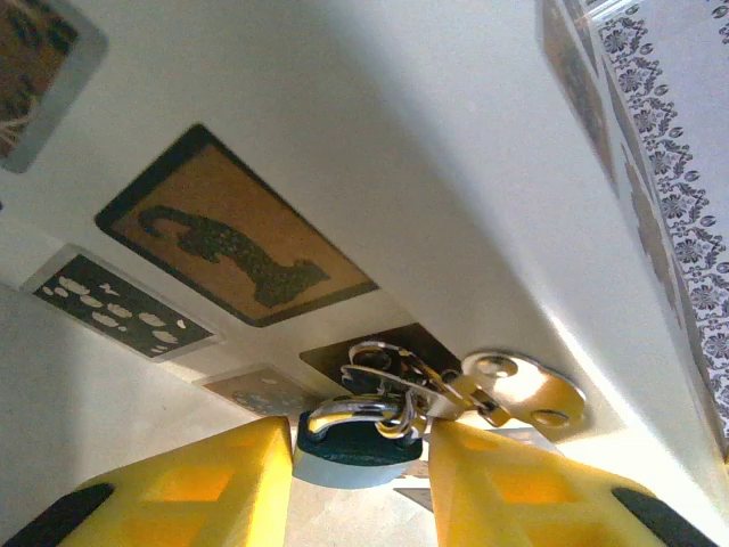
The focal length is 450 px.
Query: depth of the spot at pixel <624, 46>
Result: 597 mm.
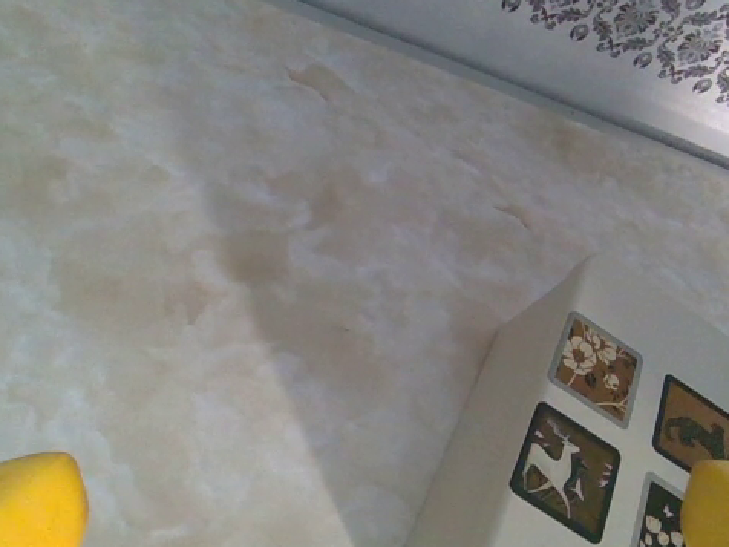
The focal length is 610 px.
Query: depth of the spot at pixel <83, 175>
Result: 307 mm.
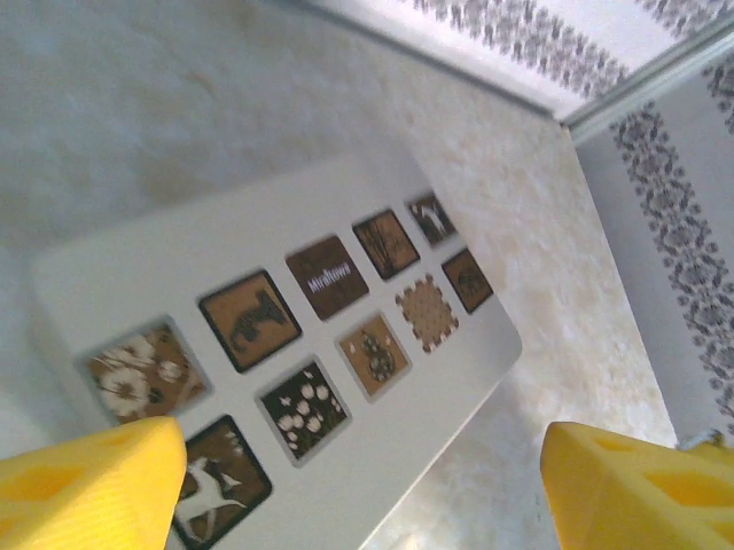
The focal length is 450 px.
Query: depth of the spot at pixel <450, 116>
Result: 530 mm.
